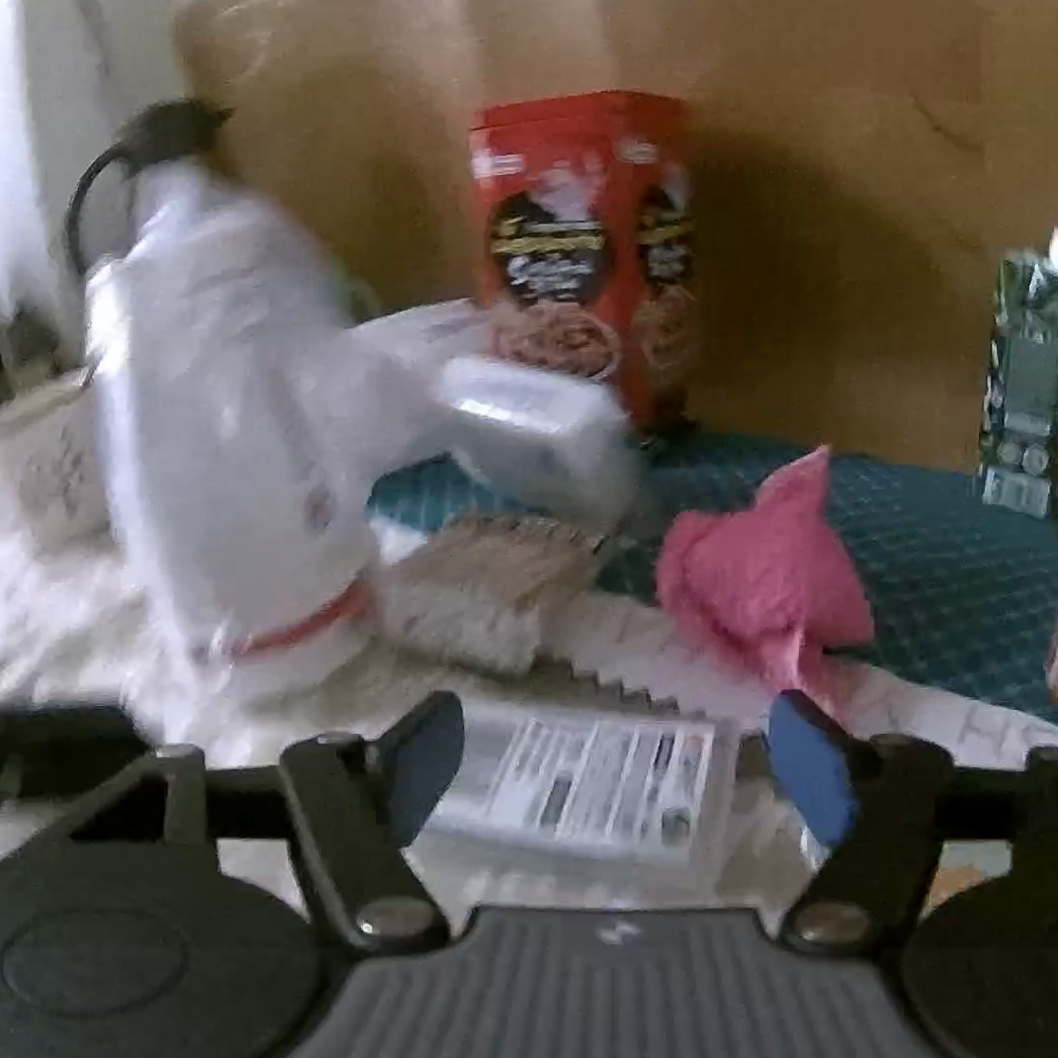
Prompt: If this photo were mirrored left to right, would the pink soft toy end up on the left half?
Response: yes

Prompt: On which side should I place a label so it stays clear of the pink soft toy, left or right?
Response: left

